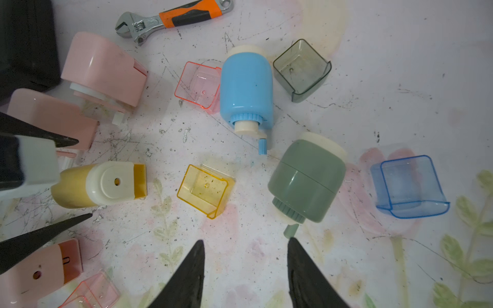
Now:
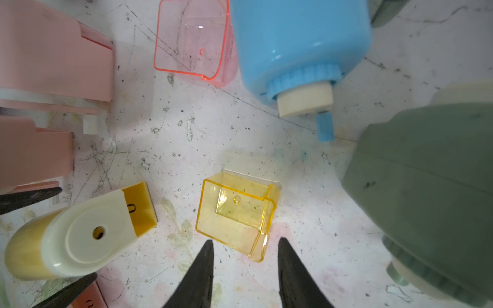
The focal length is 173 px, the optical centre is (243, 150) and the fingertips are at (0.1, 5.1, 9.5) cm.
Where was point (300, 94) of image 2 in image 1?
[243, 124]
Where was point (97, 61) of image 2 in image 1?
[136, 82]
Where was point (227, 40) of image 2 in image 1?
[219, 89]
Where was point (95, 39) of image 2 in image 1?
[139, 69]
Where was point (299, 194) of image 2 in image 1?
[245, 187]
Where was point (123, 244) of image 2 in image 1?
[126, 197]
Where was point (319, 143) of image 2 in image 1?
[261, 157]
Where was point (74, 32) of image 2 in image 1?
[130, 64]
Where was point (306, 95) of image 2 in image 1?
[246, 125]
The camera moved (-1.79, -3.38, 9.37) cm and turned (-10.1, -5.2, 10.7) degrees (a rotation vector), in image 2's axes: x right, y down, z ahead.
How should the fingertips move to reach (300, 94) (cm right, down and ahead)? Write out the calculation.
Match in image 1: (243, 124)
Lens distortion: small
Corrected for the turn = (243, 124) rotated by (10.1, 5.2, -10.7) degrees = (251, 91)
Parallax in x = 251 - 300 = -49 px
Pixels from centre = 251 - 243 = 8 px
Depth = (focal length · move right - pixels from centre · move ahead) / parallax = (173 · (-1.79) - 8 · 9.37) / (-49) = (-309.67 - 74.96) / (-49) = -384.63 / (-49) = 7.8 cm
Right of the camera = (x - centre x) · depth / focal length = (300 - 243) · 7.8 / 173 = 2.6 cm
Down from the camera = (y - centre y) · depth / focal length = (94 - 150) · 7.8 / 173 = -2.5 cm
From the fingertips = (right, down, depth) - fingertips = (2.6, -2.5, 7.8) - (0.1, 5.1, 9.5) = (2.5, -7.6, -1.7) cm
Between the fingers? no
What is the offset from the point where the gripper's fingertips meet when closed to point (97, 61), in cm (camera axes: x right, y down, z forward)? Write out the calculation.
Match in image 1: (136, 82)
Lens distortion: small
Corrected for the turn = (136, 82) rotated by (10.1, 5.2, -10.7) degrees = (136, 70)
Parallax in x = 136 - 97 = 39 px
Pixels from centre = 136 - 243 = -107 px
Depth = (focal length · move right - pixels from centre · move ahead) / parallax = (173 · (-1.79) - (-107) · 9.37) / 39 = (-309.67 - (-1002.59)) / 39 = 692.92 / 39 = 17.8 cm
Right of the camera ≈ -15.1 cm
Down from the camera ≈ -8.5 cm
From the fingertips = (right, down, depth) - fingertips = (-15.1, -8.5, 17.8) - (0.1, 5.1, 9.5) = (-15.2, -13.6, 8.3) cm
Between the fingers? no
